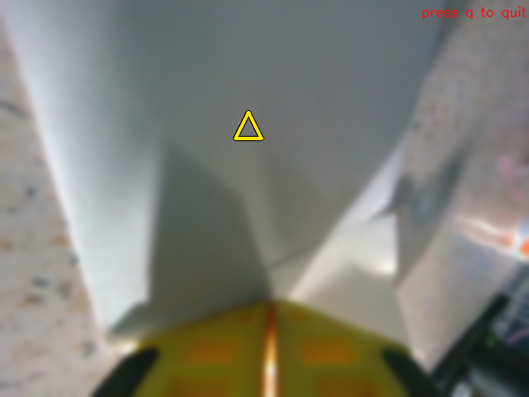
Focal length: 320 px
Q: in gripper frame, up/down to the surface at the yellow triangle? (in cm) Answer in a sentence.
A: On the wrist cam picture, the surface at the yellow triangle is away from where the fingers aim, vertically, by 5.6 centimetres up.
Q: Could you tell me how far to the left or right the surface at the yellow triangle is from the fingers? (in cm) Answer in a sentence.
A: The TCP must translate sideways to align with the surface at the yellow triangle, by 0.4 centimetres to the left.
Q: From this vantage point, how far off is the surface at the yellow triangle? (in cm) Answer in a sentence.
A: The camera is separated from the surface at the yellow triangle by 6.4 centimetres.
